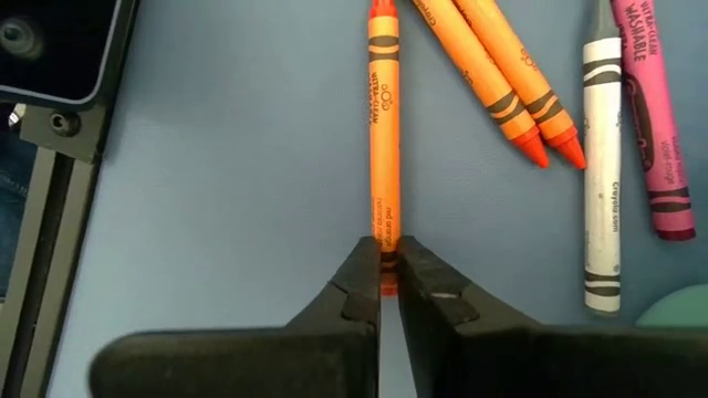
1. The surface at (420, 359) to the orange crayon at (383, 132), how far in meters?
The distance from the surface at (420, 359) to the orange crayon at (383, 132) is 0.058 metres.
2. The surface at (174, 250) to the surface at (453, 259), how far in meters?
The distance from the surface at (174, 250) to the surface at (453, 259) is 0.092 metres.
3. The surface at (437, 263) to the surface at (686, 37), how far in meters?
The distance from the surface at (437, 263) to the surface at (686, 37) is 0.096 metres.
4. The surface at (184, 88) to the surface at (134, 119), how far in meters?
The distance from the surface at (184, 88) to the surface at (134, 119) is 0.020 metres.
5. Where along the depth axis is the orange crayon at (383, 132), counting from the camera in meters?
The image puts the orange crayon at (383, 132) at a depth of 0.099 metres.
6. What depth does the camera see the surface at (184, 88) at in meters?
The range from the camera to the surface at (184, 88) is 0.113 metres.
